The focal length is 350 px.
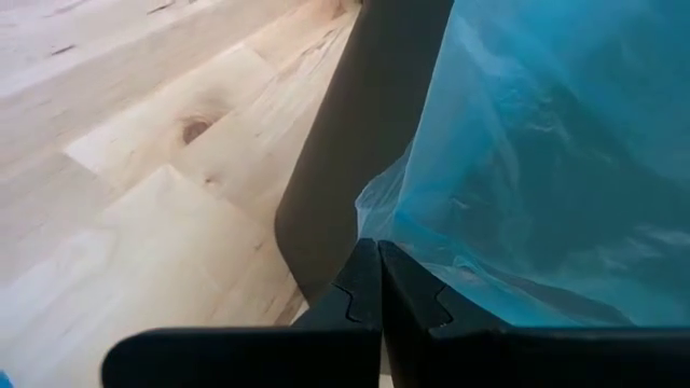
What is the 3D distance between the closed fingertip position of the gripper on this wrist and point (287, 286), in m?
0.144

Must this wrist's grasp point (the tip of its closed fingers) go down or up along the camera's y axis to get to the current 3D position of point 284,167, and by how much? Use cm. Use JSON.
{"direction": "up", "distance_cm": 4.3}

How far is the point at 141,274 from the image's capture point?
198mm

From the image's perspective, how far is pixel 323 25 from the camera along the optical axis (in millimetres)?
399

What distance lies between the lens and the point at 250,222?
0.805ft

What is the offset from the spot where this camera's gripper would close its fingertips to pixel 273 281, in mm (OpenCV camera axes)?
(-60, 37, 124)

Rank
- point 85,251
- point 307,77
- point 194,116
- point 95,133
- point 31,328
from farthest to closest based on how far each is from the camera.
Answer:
point 307,77 > point 194,116 > point 95,133 > point 85,251 > point 31,328

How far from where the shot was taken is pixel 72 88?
0.226 meters

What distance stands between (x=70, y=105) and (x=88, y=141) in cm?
2.9

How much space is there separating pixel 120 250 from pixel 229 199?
2.85 inches

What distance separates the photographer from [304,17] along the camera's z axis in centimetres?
38.9

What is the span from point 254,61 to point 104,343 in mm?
247

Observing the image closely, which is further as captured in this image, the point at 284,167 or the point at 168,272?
the point at 284,167

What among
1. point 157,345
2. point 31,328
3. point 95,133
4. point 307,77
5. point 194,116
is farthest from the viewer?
point 307,77

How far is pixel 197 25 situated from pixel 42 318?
0.251m

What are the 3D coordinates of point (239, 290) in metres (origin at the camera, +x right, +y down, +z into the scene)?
(-0.068, 0.059, 0.221)

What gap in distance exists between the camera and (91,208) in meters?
0.200

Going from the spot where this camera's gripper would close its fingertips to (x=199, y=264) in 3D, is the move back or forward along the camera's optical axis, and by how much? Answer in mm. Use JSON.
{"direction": "forward", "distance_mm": 106}

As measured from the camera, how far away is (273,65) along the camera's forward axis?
1.078 ft

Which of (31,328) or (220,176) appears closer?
(31,328)

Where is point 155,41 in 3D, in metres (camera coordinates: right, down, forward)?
(-0.152, -0.124, 0.275)

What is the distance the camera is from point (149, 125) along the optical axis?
0.788 feet

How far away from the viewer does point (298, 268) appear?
0.235 metres

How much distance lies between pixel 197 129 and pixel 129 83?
5.6 cm

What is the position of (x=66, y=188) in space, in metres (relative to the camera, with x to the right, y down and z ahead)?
(-0.162, -0.005, 0.199)

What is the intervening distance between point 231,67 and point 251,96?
0.033 metres

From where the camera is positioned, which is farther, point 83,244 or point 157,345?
point 83,244
